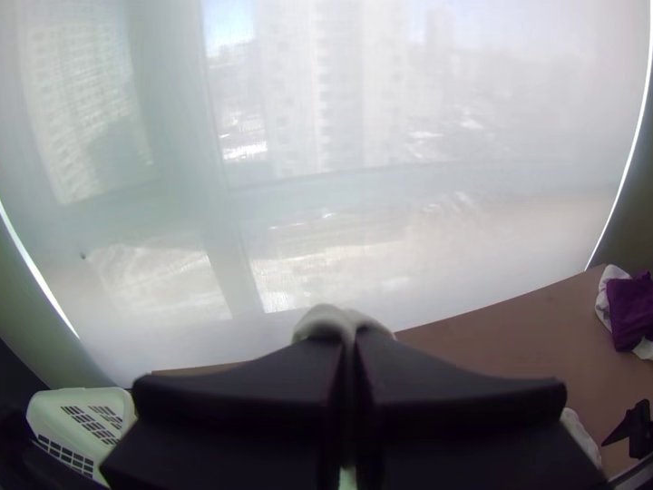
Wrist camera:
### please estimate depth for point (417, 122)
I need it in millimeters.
I'd say 573 millimeters.

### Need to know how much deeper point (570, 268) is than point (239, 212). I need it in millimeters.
Around 305 millimeters, I think.

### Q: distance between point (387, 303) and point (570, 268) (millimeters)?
Best guess: 767 millimeters.

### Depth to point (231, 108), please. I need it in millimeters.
Approximately 503 millimeters.

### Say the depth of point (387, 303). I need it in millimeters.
I'd estimate 847 millimeters.

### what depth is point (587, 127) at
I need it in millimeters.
Point (587, 127) sits about 609 millimeters away.

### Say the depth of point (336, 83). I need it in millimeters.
About 510 millimeters.

